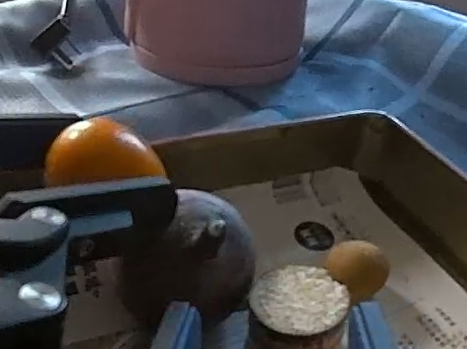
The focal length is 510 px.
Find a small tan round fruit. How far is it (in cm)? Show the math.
Position in the image: (358, 268)
Opposite edges: (339, 243), (378, 291)
Span in pixels = sqrt((378 - 339)^2 + (291 - 243)^2) = 62 px
Actual span ≈ 2.5 cm
Distance from the camera = focal length * actual span / span in pixels = 510 * 2.5 / 62 = 20.6 cm
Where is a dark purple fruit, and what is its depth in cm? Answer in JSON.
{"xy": [193, 264], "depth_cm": 15.5}
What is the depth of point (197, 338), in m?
0.114
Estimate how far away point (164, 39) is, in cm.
34.8
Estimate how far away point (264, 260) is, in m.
0.216
